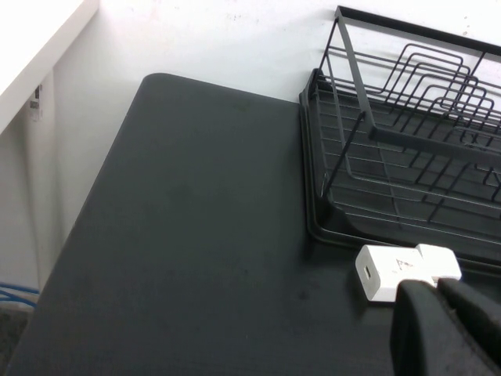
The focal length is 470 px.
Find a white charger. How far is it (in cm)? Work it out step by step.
Location: (391, 270)
Edge pixels: (357, 274), (460, 271)
Span in pixels = sqrt((460 - 357)^2 + (274 - 271)^2) = 103 px
True span: about 9.7 cm
Depth = focal length * true span / span in pixels = 470 * 9.7 / 103 = 44.3 cm
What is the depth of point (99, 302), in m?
0.370
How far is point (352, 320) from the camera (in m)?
0.416
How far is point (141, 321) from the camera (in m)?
0.366
